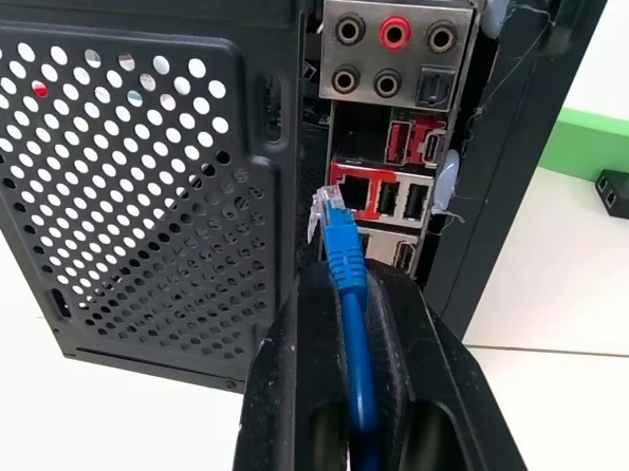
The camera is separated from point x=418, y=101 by 11 cm.
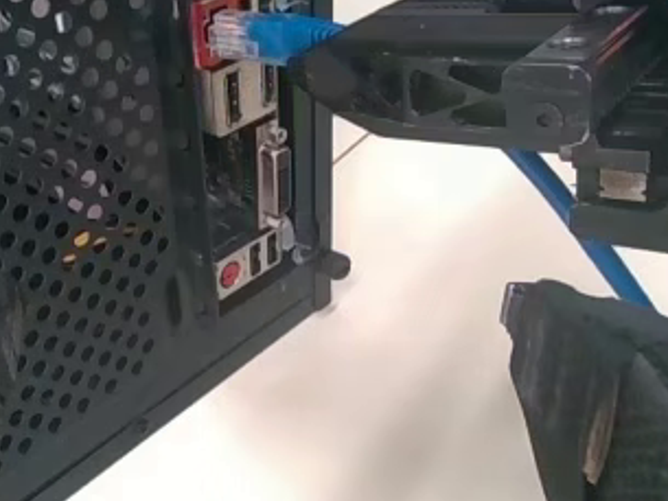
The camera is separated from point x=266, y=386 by 30 cm.
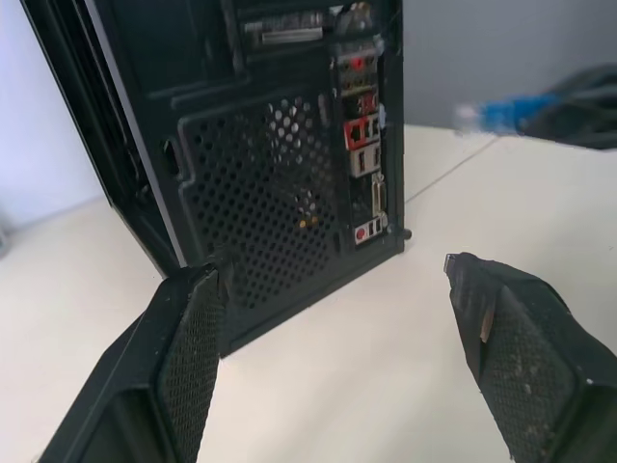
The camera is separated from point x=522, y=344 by 7 cm.
